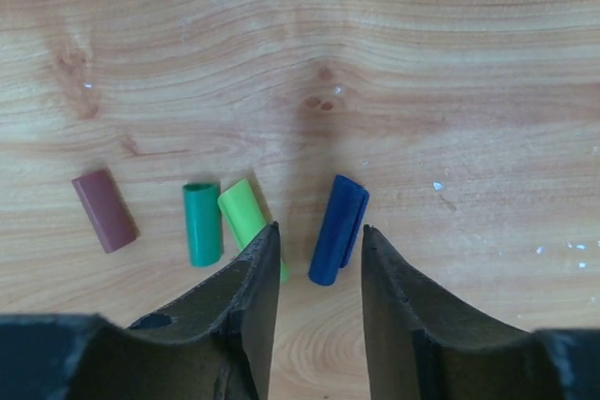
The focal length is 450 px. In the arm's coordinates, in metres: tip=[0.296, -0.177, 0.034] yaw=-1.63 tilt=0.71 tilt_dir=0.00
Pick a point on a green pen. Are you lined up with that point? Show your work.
Green pen: at (237, 203)
Spot straight below the gripper: (323, 224)
Gap right in the image ≈ -0.032 m
Gap up in the image ≈ 0.008 m
Image right, in the arm's axes = (cos(yaw), sin(yaw)) = (cos(-1.63), sin(-1.63)) = (-0.059, -0.998)
Image up, in the arm's axes = (-sin(yaw), cos(yaw)) = (0.998, -0.059)
Move = gap right × image right + gap up × image up = -0.032 × (-0.059, -0.998) + 0.008 × (0.998, -0.059) = (0.010, 0.031) m
Target = tip + move = (0.296, -0.177) + (0.010, 0.031) = (0.306, -0.146) m
Length of the move = √(0.010² + 0.031²) = 0.033 m
Lined up (within 0.02 m)? 0.033 ≥ 0.02, so no
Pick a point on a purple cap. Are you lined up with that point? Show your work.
Purple cap: at (94, 185)
Spot straight below the gripper: (323, 224)
Gap right in the image ≈ -0.086 m
Gap up in the image ≈ 0.013 m
Image right, in the arm's axes = (cos(yaw), sin(yaw)) = (cos(-1.63), sin(-1.63)) = (-0.059, -0.998)
Image up, in the arm's axes = (-sin(yaw), cos(yaw)) = (0.998, -0.059)
Move = gap right × image right + gap up × image up = -0.086 × (-0.059, -0.998) + 0.013 × (0.998, -0.059) = (0.018, 0.085) m
Target = tip + move = (0.296, -0.177) + (0.018, 0.085) = (0.314, -0.092) m
Length of the move = √(0.018² + 0.085²) = 0.087 m
Lined up (within 0.02 m)? 0.087 ≥ 0.02, so no
